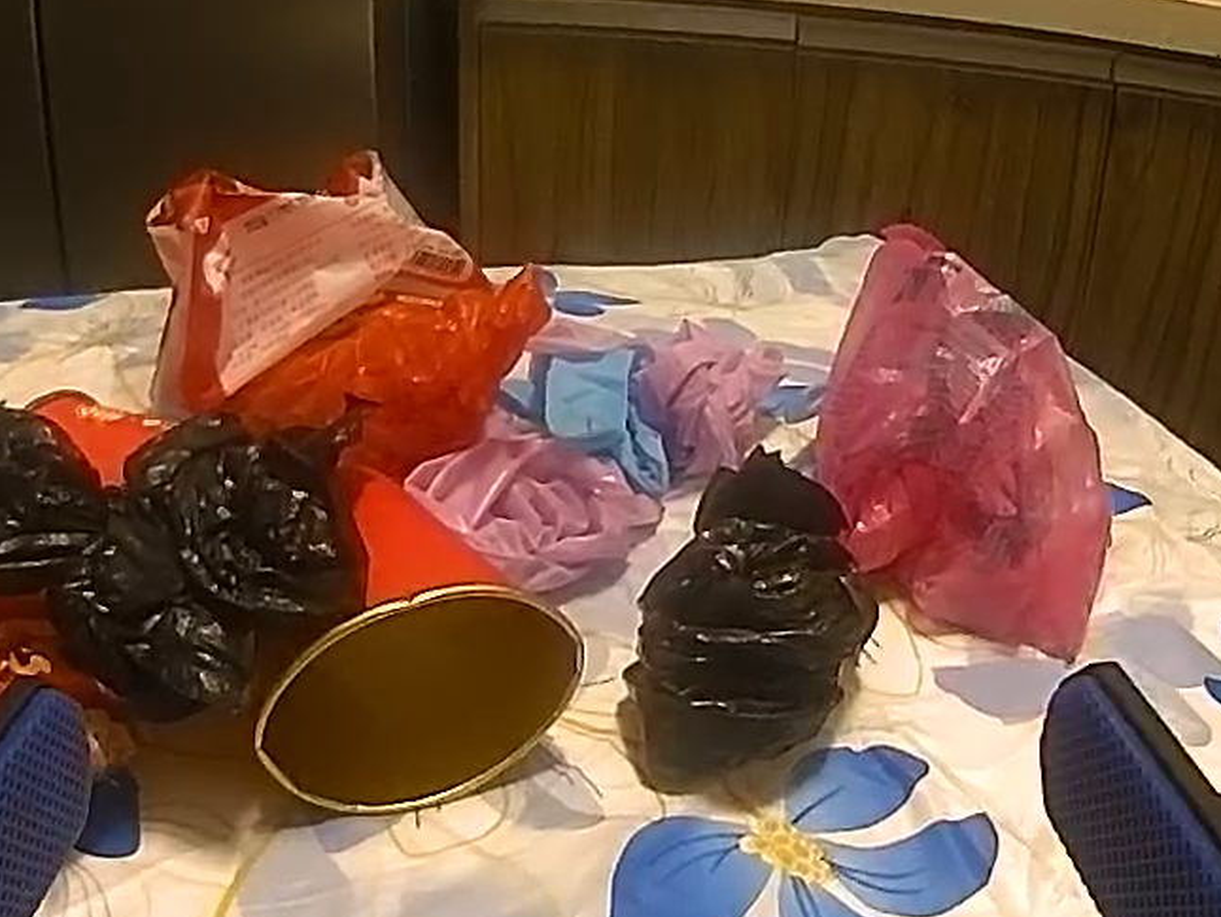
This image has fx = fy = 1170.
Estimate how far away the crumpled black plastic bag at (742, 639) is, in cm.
31.2
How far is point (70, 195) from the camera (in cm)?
108.6
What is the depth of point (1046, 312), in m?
1.05
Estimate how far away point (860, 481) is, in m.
0.36
